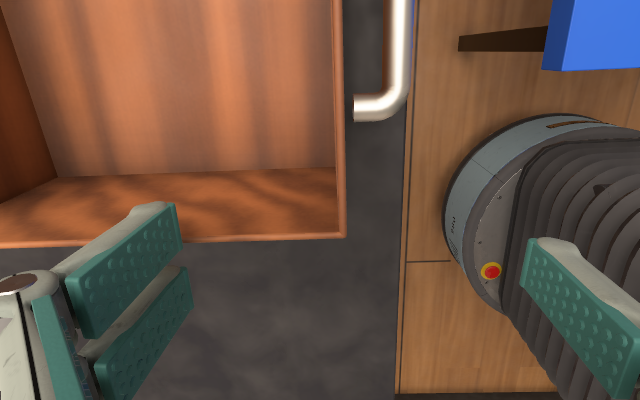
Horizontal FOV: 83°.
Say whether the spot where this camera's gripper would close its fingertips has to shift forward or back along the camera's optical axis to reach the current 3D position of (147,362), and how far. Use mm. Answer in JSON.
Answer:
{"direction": "back", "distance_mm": 20}

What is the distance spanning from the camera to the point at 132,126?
8.43 inches

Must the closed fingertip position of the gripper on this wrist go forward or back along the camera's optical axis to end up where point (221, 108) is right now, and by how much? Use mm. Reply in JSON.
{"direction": "forward", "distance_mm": 78}

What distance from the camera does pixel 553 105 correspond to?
940mm

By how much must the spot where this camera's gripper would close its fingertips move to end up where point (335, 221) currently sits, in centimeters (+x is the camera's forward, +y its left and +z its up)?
(1.9, 0.4, 1.2)

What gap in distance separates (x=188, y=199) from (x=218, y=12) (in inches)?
3.91

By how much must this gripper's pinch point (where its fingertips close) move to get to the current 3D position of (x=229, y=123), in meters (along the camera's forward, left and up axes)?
(0.081, 0.063, 0.066)

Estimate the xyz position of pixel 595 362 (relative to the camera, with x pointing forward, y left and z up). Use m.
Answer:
(0.089, -0.068, -0.040)

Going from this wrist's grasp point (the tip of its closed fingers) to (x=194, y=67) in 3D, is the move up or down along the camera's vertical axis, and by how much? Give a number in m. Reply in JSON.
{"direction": "up", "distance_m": 0.094}

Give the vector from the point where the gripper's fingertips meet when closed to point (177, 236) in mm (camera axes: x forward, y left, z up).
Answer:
(-2, 61, 8)

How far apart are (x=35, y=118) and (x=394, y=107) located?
206 millimetres

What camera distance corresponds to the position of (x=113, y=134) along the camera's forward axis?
0.216 meters

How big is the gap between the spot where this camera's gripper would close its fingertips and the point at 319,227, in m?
0.020

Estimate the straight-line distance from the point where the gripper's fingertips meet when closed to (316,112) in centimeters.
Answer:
10.6

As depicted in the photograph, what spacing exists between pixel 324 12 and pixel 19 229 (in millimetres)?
175

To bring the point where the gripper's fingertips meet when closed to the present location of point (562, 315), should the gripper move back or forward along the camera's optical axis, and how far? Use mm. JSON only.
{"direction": "back", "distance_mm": 27}

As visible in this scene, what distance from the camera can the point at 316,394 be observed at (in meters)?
0.301

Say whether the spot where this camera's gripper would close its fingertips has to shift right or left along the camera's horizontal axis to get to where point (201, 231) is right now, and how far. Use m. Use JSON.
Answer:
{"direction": "left", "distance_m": 0.058}

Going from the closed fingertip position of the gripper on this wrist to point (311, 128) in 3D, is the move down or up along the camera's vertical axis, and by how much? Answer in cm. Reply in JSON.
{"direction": "up", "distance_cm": 6.3}

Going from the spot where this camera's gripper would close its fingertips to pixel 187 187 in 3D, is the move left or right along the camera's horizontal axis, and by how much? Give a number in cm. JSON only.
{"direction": "left", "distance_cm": 8.2}
